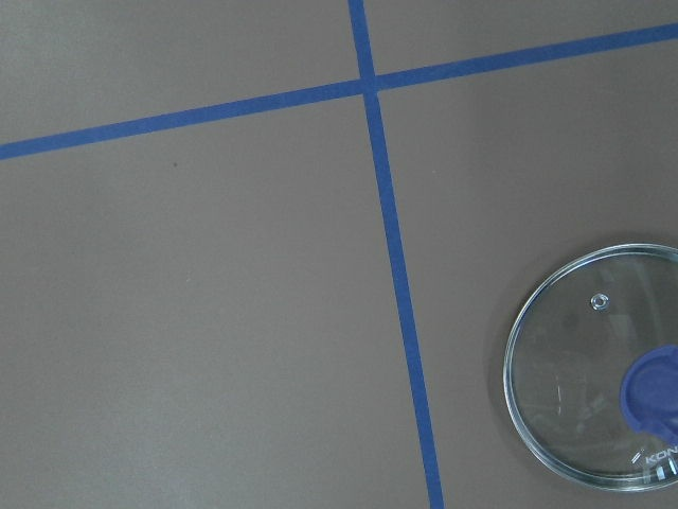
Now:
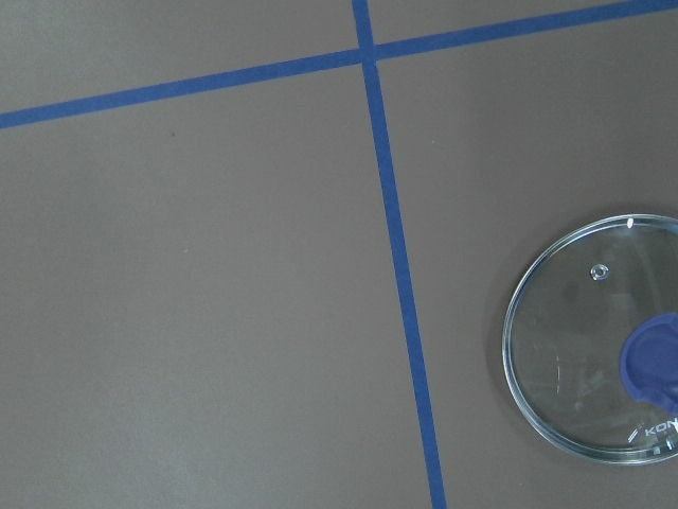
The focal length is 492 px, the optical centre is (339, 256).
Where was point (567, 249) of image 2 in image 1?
[567, 278]
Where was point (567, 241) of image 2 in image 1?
[568, 269]
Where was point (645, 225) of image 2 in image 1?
[647, 254]
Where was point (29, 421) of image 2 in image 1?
[34, 447]
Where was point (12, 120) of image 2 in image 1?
[15, 150]
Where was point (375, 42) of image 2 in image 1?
[376, 73]
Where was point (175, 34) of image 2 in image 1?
[177, 65]
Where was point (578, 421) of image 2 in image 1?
[579, 447]
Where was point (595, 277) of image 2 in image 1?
[596, 306]
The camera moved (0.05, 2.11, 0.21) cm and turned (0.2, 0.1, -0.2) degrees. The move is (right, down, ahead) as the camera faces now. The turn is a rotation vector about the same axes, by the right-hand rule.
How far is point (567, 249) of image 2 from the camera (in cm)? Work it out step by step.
Same point in image 1: (567, 278)
Lens distortion: small
With the camera's turn undone = (567, 278) rotated by (-0.2, -0.1, 0.2) degrees = (566, 280)
Disparity in y = 280 - 249 = 31 px
Pixels from centre = 280 - 256 = 24 px
Depth = (focal length · move down - pixels from centre · move ahead) / disparity = (492 · 2.11 - 24 · 0.21) / 31 = (1038.12 - 5.04) / 31 = 1033.08 / 31 = 33.3 cm
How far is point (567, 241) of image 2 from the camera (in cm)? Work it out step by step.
Same point in image 1: (568, 269)
Lens distortion: small
With the camera's turn undone = (568, 269) rotated by (-0.2, -0.1, 0.2) degrees = (567, 272)
Disparity in y = 272 - 241 = 31 px
Pixels from centre = 272 - 256 = 16 px
Depth = (focal length · move down - pixels from centre · move ahead) / disparity = (492 · 2.11 - 16 · 0.21) / 31 = (1038.12 - 3.36) / 31 = 1034.76 / 31 = 33.4 cm
